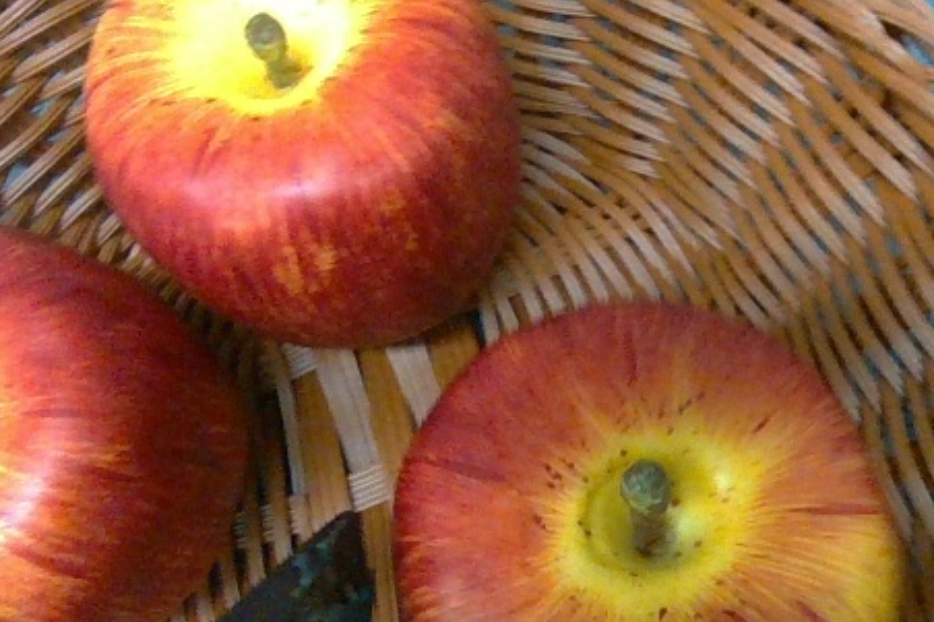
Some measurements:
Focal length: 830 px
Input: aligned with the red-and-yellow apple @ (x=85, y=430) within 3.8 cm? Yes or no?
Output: no
